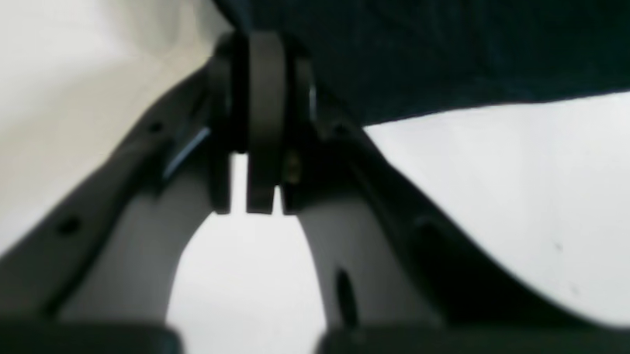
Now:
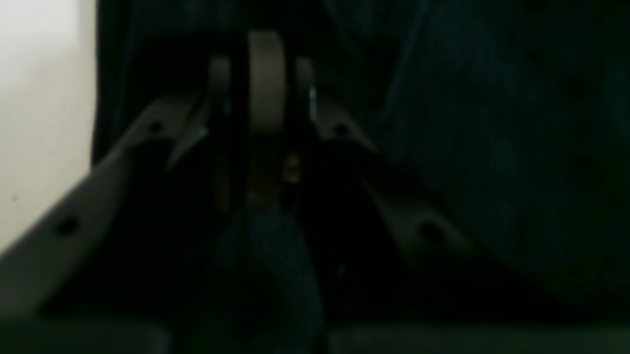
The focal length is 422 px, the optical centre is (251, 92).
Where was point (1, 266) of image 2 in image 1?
on the gripper
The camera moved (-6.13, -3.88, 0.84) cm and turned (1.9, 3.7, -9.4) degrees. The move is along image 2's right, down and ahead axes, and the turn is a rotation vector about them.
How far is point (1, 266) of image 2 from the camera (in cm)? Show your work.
In image 1: it moves with the camera, so can't triangulate
Depth ≈ 5.5 cm
